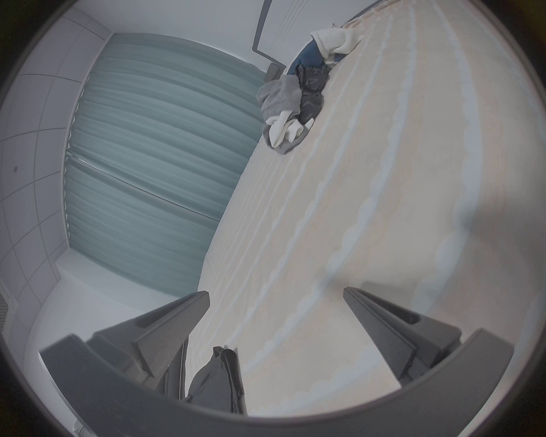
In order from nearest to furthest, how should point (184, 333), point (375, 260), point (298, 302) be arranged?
point (184, 333) < point (375, 260) < point (298, 302)

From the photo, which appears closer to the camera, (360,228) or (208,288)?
(360,228)

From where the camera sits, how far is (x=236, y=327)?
24.9 cm

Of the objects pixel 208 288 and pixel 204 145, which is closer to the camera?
pixel 208 288

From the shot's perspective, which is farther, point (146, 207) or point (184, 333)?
point (146, 207)

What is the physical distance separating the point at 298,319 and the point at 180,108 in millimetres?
1793

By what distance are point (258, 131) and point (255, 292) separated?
4.995 ft

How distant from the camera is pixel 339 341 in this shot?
0.293 feet

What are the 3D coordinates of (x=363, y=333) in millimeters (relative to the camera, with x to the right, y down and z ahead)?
(64, 82, 79)

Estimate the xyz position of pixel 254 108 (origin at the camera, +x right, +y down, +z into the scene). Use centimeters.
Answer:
(-17.9, -111.5, 128.5)

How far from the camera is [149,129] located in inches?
42.61

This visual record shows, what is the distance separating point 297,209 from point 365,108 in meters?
0.177

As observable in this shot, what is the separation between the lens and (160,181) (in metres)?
1.339

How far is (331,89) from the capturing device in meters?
0.272

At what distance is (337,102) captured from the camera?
0.227m

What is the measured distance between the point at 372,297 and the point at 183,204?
5.915ft

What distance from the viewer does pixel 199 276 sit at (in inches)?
76.95

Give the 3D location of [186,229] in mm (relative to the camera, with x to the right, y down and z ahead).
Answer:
(-1044, 132, 1638)

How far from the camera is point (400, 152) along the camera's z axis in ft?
0.324

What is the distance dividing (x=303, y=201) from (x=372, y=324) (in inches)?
6.97

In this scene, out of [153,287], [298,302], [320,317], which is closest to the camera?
[320,317]

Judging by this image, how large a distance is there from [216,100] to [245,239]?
1519 mm

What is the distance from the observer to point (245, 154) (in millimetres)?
1459
